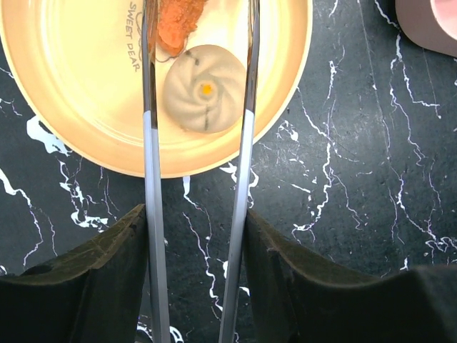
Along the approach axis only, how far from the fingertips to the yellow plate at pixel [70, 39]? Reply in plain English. Around 0.129 m to go.
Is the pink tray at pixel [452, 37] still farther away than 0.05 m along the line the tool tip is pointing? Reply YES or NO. YES
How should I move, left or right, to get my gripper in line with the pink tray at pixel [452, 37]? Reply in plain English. The pink tray at pixel [452, 37]? right.
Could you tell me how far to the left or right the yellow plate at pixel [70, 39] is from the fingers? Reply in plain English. Approximately 0.089 m to the left.
